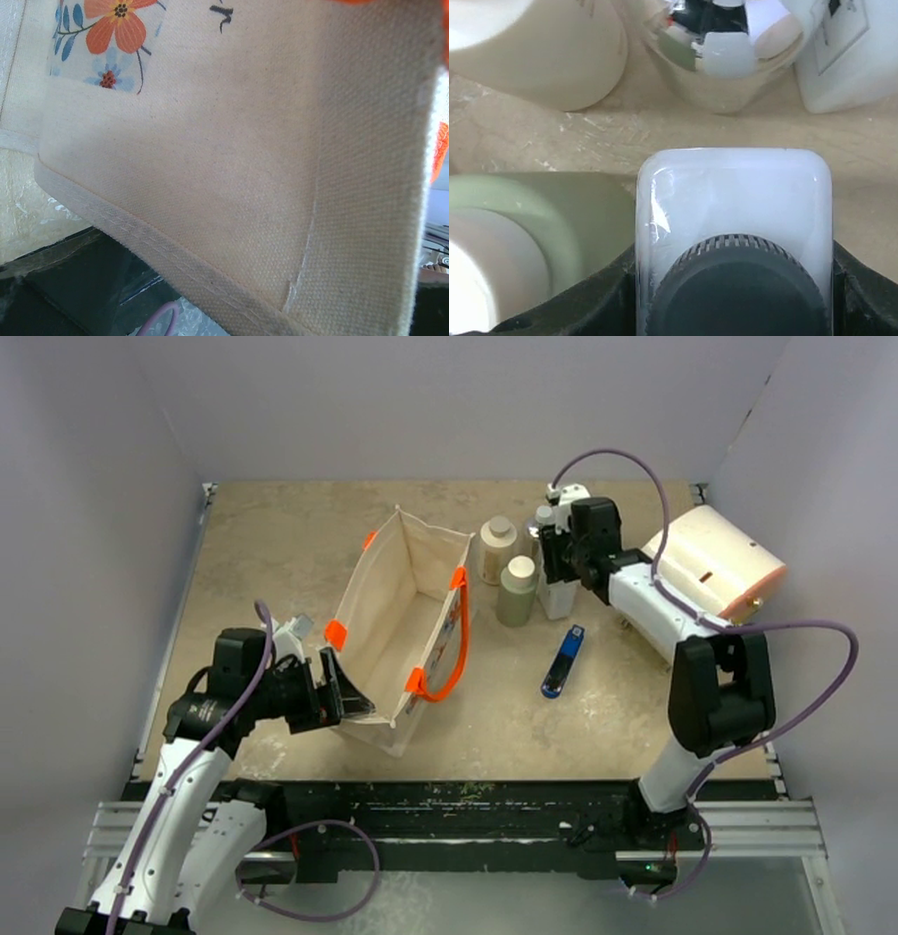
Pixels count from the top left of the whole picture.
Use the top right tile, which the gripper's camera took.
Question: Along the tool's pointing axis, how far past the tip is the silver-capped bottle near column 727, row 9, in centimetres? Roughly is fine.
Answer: 4 cm

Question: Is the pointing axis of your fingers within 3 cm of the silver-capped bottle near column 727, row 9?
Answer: No

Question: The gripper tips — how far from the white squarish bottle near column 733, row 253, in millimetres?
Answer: 62 mm

